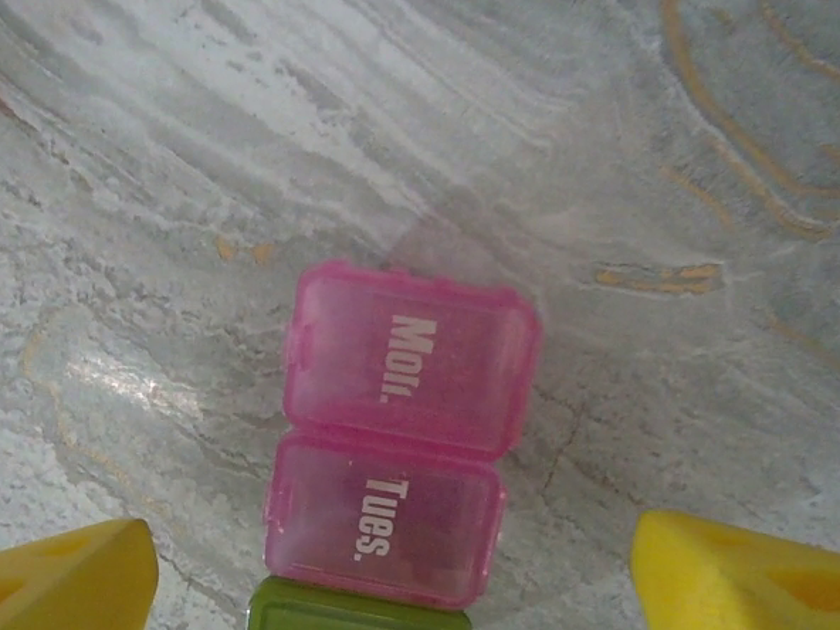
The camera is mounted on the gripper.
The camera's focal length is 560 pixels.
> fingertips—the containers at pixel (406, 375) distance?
0.029m.
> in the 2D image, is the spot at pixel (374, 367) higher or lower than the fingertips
Higher.
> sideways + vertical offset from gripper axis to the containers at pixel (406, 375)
0.002m right and 0.027m up.
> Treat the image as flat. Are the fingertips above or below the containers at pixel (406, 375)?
Below.
